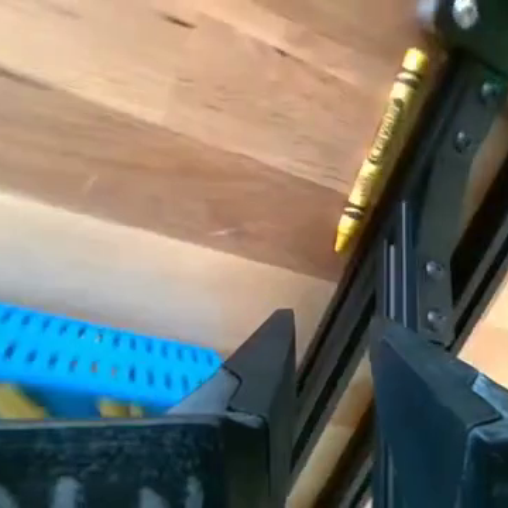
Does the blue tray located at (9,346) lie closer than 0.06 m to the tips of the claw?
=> nope
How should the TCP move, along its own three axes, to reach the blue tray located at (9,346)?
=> 0.117 m to the left, 0.034 m down, 0.047 m forward
